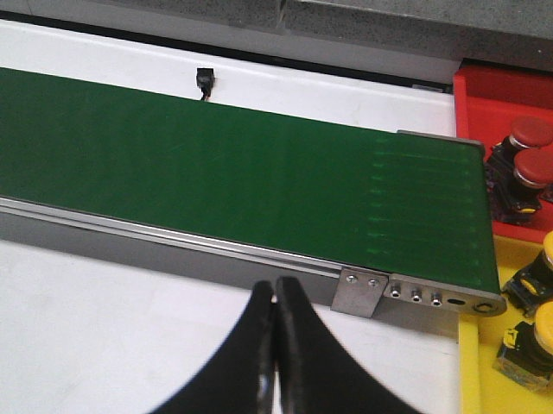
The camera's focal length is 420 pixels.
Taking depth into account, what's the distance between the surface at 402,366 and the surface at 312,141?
I get 19.8cm.
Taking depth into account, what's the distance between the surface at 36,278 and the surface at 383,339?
I get 29.5cm.
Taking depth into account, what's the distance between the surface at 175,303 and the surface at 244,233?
I get 9.4cm.
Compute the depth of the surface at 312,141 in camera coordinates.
Close to 38.0cm.
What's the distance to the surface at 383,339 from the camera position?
The camera is 34.2cm from the surface at 383,339.
